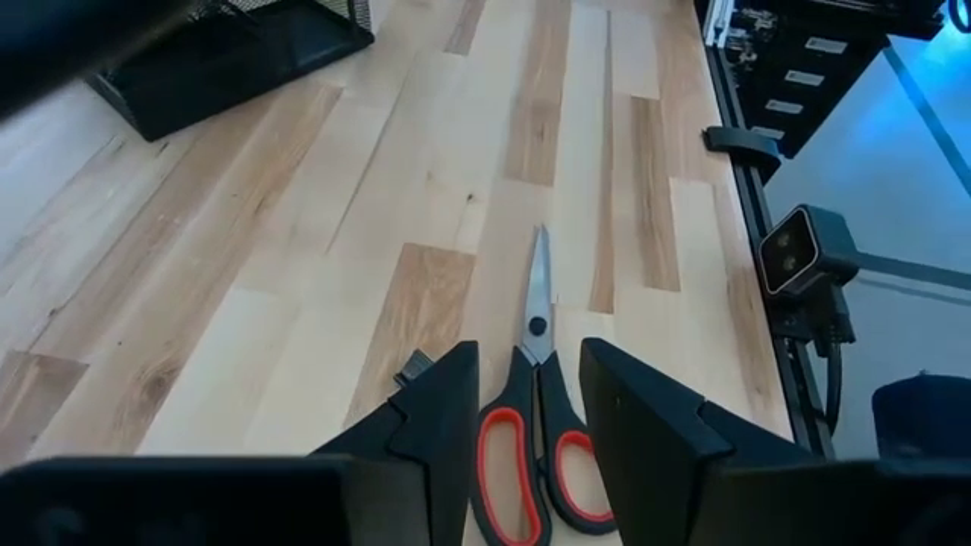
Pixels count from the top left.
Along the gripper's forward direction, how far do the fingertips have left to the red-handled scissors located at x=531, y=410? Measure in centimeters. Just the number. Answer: 11.8
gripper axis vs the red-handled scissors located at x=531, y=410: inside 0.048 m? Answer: No
